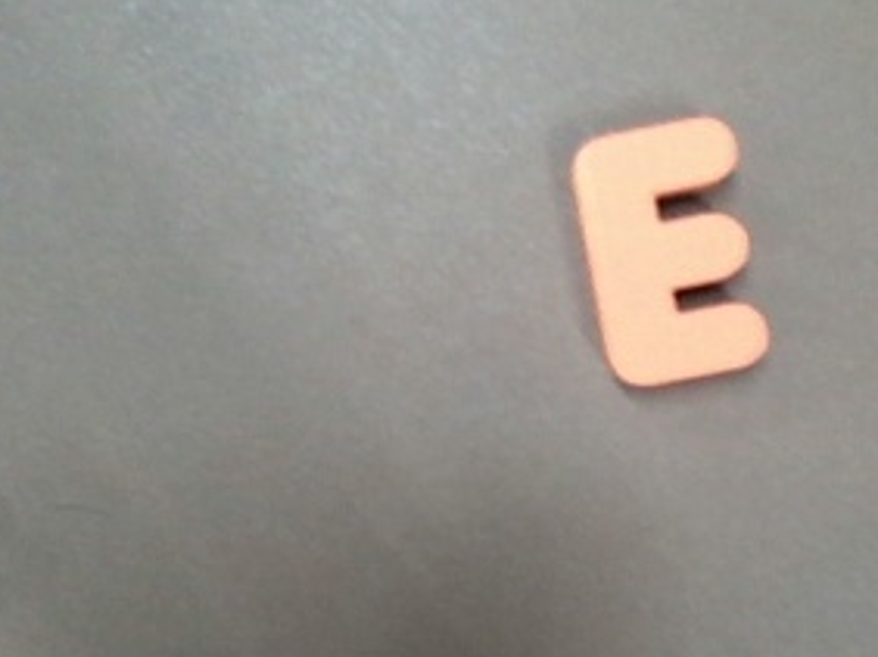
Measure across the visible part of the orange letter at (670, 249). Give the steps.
Actual size ≈ 3.1 cm
Opposite edges: (649, 129), (693, 377)
Apparent size = √((693 − 649)² + (377 − 129)²) = 252 px
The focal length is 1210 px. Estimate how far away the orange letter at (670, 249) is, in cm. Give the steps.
Distance = focal length × actual size / apparent size = 1210 × 3.1 / 252 = 14.9 cm
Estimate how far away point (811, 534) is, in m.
0.163
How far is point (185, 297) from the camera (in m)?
0.160
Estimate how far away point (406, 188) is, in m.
0.159
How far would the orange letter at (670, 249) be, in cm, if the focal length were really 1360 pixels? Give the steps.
Distance = focal length × actual size / apparent size = 1360 × 3.1 / 252 = 16.7 cm
